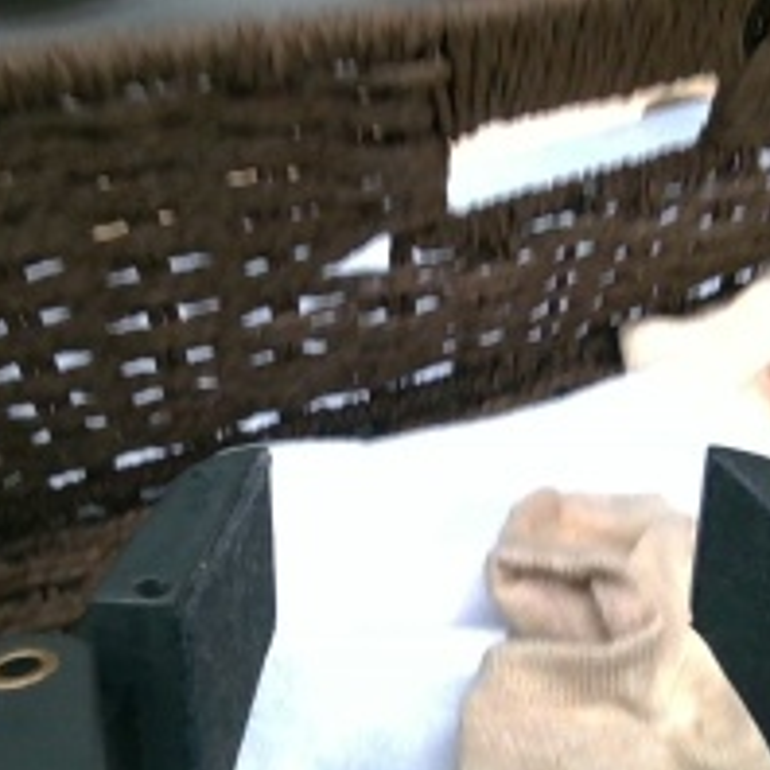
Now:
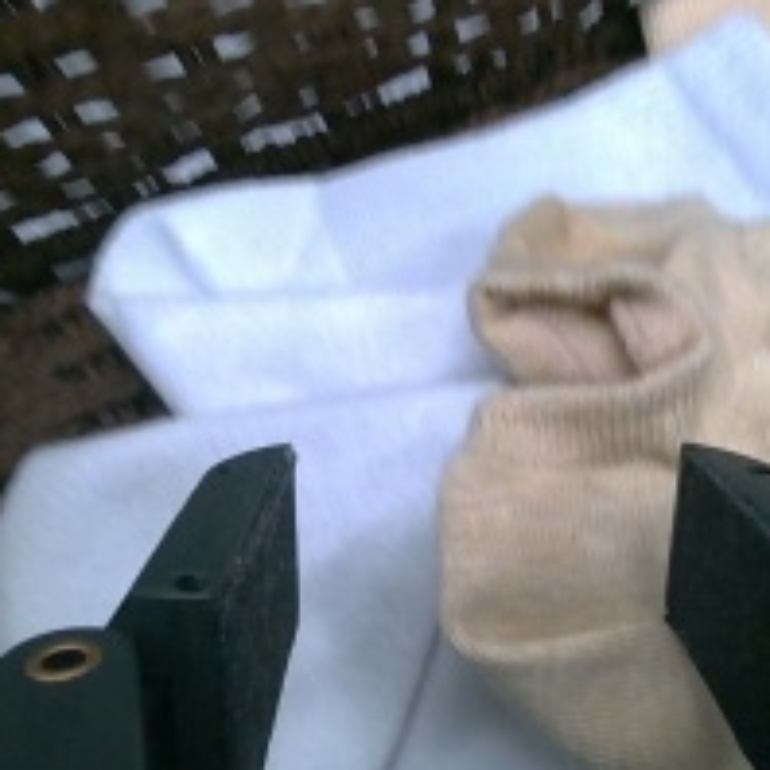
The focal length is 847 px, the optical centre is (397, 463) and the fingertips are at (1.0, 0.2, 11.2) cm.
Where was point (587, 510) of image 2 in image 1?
[569, 740]
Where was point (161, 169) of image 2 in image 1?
[237, 420]
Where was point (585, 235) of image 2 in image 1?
[572, 521]
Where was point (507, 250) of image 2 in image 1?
[515, 531]
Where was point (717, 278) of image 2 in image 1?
[670, 567]
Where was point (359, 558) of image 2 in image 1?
[384, 763]
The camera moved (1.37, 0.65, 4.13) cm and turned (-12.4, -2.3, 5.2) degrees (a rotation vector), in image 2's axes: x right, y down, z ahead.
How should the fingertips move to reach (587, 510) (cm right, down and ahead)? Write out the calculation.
Match in image 1: (569, 740)
Lens distortion: small
With the camera's turn undone = (569, 740) rotated by (12.4, 2.3, -5.2) degrees = (612, 532)
Disparity in x = 612 - 587 = 25 px
Pixels from centre = 612 - 397 = 215 px
Depth = (focal length * move right - pixels from centre * move ahead) / disparity = (847 * 1.37 - 215 * 4.13) / 25 = (1160.39 - 887.95) / 25 = 272.44 / 25 = 10.9 cm
Right of the camera = (x - centre x) * depth / focal length = (587 - 397) * 10.9 / 847 = 2.4 cm
Down from the camera = (y - centre y) * depth / focal length = (510 - 463) * 10.9 / 847 = 0.6 cm
Offset = (right, down, depth) - fingertips = (2.4, 0.6, 10.9) - (1.0, 0.2, 11.2) = (1.4, 0.4, -0.3) cm
Would the fingertips close on that exact spot? yes
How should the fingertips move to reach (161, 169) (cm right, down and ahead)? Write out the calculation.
Match in image 1: (237, 420)
Lens distortion: small
With the camera's turn undone = (237, 420) rotated by (12.4, 2.3, -5.2) degrees = (256, 246)
Disparity in x = 256 - 161 = 95 px
Pixels from centre = 256 - 397 = -141 px
Depth = (focal length * move right - pixels from centre * move ahead) / disparity = (847 * 1.37 - (-141) * 4.13) / 95 = (1160.39 - (-582.33)) / 95 = 1742.72 / 95 = 18.3 cm
Right of the camera = (x - centre x) * depth / focal length = (161 - 397) * 18.3 / 847 = -5.1 cm
Down from the camera = (y - centre y) * depth / focal length = (169 - 463) * 18.3 / 847 = -6.4 cm
Offset = (right, down, depth) - fingertips = (-5.1, -6.4, 18.3) - (1.0, 0.2, 11.2) = (-6.1, -6.6, 7.1) cm
Would the fingertips close on that exact spot? no
